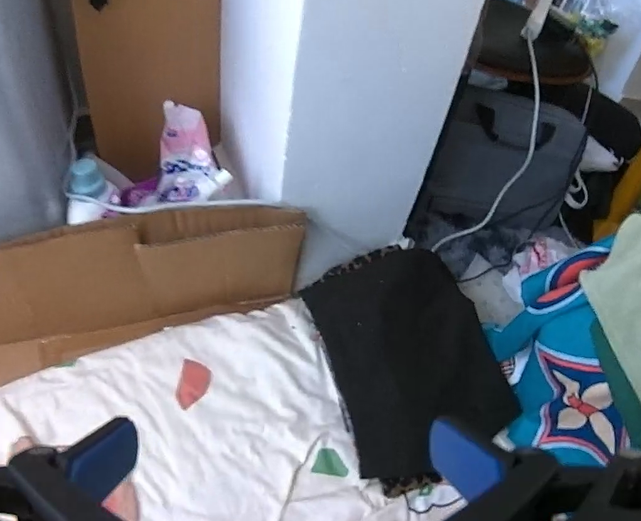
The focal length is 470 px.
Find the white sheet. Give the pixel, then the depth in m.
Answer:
(225, 410), 0.657 m

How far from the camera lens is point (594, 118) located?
1.032m

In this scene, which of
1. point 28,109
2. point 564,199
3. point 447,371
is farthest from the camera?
point 564,199

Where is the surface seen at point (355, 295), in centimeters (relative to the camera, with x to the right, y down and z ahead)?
(5.3, 5.3, 69.6)

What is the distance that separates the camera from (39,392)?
24.06 inches

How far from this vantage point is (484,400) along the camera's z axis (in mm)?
647

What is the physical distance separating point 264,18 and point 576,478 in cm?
59.1

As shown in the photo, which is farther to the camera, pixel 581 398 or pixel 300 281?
pixel 300 281

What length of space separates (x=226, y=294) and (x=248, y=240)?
152mm

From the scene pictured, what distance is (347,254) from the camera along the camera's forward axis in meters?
0.777

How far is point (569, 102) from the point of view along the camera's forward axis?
97.3 centimetres

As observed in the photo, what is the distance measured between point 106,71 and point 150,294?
0.394 meters

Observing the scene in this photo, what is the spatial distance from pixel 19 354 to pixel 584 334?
845 mm

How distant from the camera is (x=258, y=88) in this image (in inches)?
23.98

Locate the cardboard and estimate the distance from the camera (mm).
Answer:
[87, 284], 639 mm

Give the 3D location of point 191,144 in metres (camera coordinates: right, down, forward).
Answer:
(-0.204, -0.188, 0.711)

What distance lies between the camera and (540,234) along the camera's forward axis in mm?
971

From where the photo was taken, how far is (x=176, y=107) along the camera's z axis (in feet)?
2.525

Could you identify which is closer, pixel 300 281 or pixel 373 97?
pixel 373 97

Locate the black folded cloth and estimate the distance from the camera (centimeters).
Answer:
[407, 359], 65.6 centimeters
